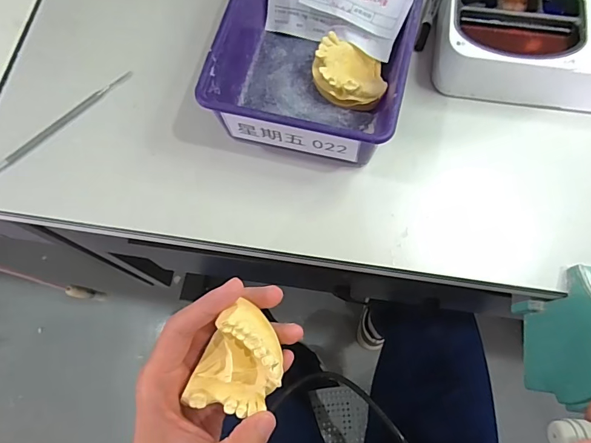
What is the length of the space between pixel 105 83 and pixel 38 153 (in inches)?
3.58

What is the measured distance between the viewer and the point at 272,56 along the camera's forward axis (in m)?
0.404

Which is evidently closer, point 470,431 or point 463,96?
point 463,96

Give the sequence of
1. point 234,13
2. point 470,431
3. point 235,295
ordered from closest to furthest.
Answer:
point 235,295, point 234,13, point 470,431

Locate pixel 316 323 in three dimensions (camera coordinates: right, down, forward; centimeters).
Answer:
(6.2, 29.9, 115.2)

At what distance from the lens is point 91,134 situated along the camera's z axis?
387 millimetres

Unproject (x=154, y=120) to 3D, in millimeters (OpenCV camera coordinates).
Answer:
(-131, -93, 390)

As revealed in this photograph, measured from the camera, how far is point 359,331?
1115 mm

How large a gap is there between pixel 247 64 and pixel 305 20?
72mm

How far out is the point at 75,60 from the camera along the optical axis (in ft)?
1.356

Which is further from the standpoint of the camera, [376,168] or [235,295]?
[376,168]

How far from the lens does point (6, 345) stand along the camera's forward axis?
1.159 m

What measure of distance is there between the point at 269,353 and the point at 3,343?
125.8 centimetres

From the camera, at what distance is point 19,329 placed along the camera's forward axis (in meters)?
1.165

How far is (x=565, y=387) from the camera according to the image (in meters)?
0.299

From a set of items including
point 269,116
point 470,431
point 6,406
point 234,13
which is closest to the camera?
point 269,116

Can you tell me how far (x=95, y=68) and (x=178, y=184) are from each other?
151mm

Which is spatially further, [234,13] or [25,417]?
[25,417]

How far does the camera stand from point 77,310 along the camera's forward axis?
1.209m

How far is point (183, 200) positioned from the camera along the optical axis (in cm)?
36.1

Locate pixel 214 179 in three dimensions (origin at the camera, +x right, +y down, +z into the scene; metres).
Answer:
(-0.072, -0.037, 0.366)

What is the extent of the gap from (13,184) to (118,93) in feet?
0.409

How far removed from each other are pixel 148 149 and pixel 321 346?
88.7 cm
